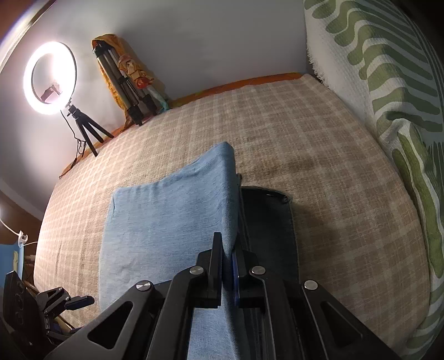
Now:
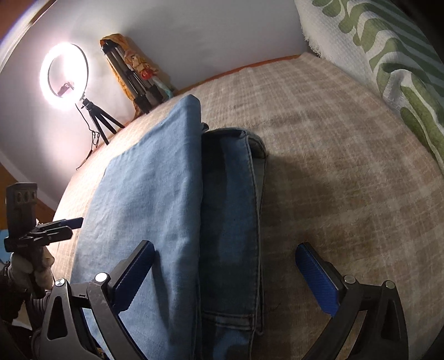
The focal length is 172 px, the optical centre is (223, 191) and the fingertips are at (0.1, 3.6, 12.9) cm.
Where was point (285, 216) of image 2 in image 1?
[308, 258]
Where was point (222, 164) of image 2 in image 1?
[262, 220]
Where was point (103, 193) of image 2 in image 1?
[121, 232]
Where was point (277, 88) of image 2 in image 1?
[287, 121]
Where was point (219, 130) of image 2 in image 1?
[259, 188]
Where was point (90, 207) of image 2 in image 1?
[107, 245]
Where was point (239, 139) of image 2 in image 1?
[282, 204]
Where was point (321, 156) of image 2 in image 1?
[331, 205]
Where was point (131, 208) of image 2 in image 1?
[175, 260]
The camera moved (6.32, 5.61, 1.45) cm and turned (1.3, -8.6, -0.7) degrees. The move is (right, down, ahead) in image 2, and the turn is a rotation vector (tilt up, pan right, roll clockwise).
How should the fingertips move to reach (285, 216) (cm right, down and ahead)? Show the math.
Same point in image 1: (308, 258)
Lens distortion: too large to triangulate
Depth ≈ 12.6 cm
Right of the camera ≈ 4.8 cm
Down from the camera ≈ 1.9 cm
From the fingertips = (right, down, depth) - fingertips = (4.8, 1.9, 12.6) - (0.1, 3.6, 12.9) = (4.7, -1.7, -0.3) cm
Would closing now pinch that exact spot? maybe
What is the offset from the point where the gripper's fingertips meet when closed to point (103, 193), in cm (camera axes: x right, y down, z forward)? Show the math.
Same point in image 1: (121, 232)
Lens distortion: too large to triangulate
Depth ≈ 19.2 cm
Right of the camera ≈ -16.3 cm
Down from the camera ≈ 0.3 cm
From the fingertips = (right, down, depth) - fingertips = (-16.3, 0.3, 19.2) - (0.1, 3.6, 12.9) = (-16.4, -3.3, 6.3) cm
Would closing now pinch that exact spot? no
